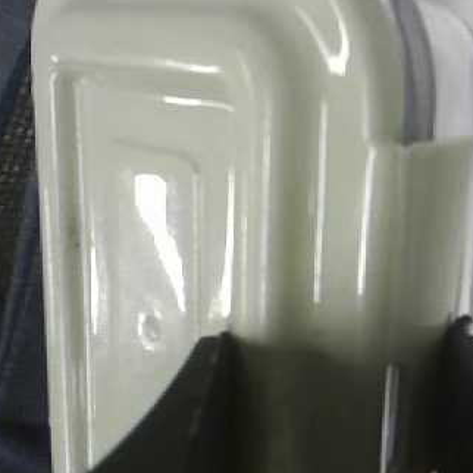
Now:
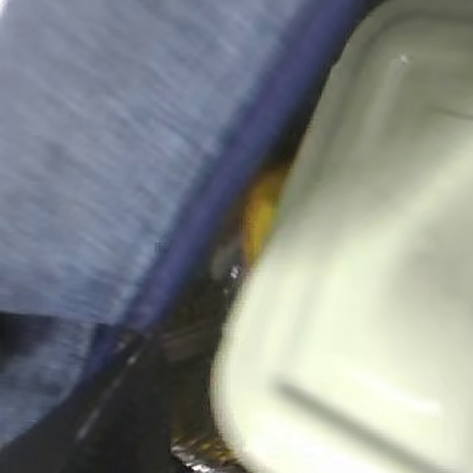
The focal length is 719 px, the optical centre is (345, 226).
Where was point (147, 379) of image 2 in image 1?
on the gripper
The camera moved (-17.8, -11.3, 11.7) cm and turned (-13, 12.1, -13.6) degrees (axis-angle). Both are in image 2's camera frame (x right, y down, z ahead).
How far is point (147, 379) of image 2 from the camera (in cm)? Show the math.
Same point in image 1: it moves with the camera, so can't triangulate
Estimated depth ≈ 10.5 cm
